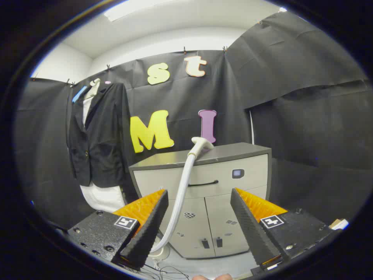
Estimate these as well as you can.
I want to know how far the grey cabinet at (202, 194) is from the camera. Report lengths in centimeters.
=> 40.8
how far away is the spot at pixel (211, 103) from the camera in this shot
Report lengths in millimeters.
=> 938
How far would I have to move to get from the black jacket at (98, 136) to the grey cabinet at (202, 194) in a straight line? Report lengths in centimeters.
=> 55.2
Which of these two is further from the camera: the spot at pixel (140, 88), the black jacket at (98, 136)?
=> spot at pixel (140, 88)
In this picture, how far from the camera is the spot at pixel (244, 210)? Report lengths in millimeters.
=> 89
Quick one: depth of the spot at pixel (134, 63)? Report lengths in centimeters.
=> 92.6
